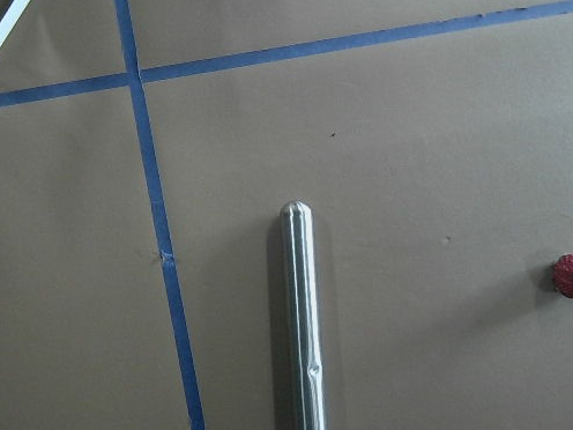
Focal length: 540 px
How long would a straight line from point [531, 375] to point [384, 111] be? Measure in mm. ~225 mm
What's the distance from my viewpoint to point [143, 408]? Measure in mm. ~379 mm
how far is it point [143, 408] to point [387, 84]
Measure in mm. ~297 mm
